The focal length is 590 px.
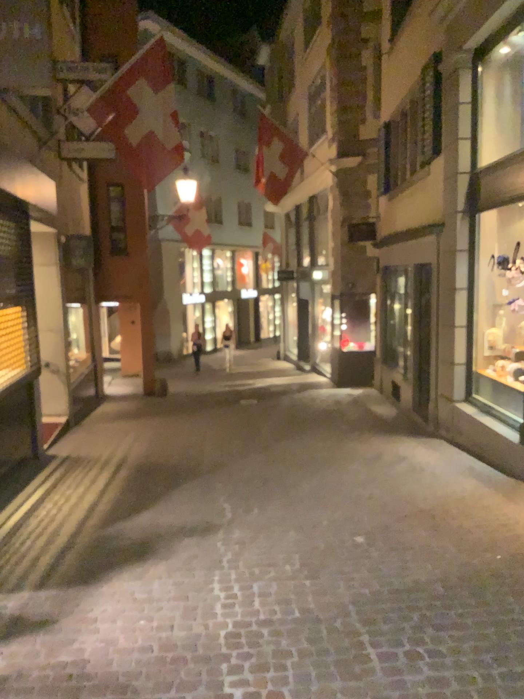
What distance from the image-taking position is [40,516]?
4793 mm

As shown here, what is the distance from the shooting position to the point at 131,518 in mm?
4711

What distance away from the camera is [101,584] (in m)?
3.58

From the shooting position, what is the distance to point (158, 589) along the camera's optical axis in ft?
11.5

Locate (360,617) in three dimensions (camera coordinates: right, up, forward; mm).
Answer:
(533, -1474, 3145)

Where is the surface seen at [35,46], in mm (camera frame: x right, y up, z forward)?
(-1566, 2051, 4078)

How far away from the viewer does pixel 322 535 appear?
431 cm

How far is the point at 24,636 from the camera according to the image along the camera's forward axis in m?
3.01

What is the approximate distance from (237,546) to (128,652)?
54.7 inches

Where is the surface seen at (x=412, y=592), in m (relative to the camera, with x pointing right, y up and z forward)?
(0.87, -1.45, 3.39)

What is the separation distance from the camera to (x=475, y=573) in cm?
362

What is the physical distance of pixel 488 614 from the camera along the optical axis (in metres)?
3.13

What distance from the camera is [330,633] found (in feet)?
9.83

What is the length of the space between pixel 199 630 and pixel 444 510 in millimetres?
2463
